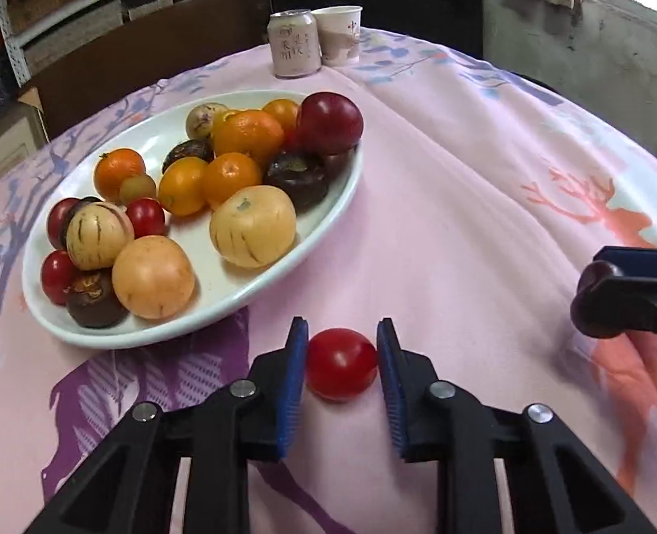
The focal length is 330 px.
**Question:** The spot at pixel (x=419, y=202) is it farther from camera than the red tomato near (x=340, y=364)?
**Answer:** Yes.

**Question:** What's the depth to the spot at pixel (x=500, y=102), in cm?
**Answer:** 27.2 centimeters.

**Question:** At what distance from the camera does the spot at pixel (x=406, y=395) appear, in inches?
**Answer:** 3.2 inches.

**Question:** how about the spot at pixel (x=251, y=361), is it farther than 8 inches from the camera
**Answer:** No.

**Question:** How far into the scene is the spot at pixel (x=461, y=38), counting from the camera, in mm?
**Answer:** 1085 millimeters.

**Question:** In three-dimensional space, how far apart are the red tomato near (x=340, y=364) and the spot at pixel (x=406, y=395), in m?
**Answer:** 0.039 meters.

